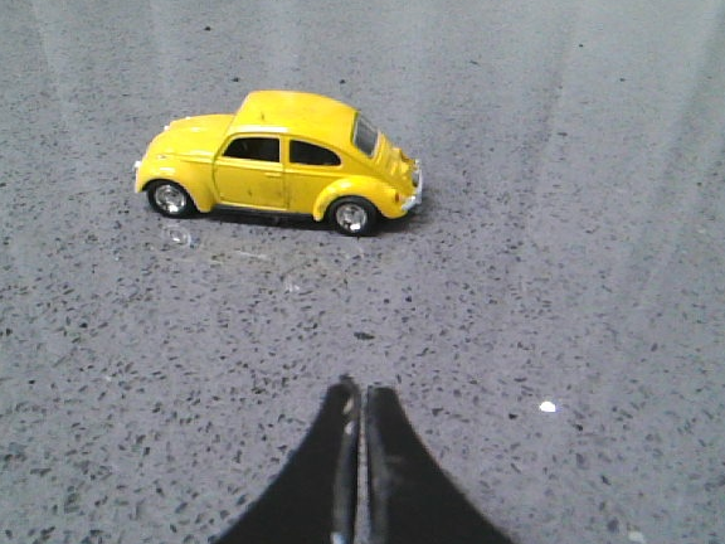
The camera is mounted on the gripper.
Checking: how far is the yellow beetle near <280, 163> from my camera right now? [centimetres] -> Around 22.2 centimetres.
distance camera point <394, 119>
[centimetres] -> Approximately 31.7 centimetres.
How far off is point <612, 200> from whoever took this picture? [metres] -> Maybe 0.262 metres.
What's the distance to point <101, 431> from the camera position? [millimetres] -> That's 162 millimetres.
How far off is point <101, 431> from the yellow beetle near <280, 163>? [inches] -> Close to 4.2 inches.
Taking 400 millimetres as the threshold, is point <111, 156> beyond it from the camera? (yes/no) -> No.
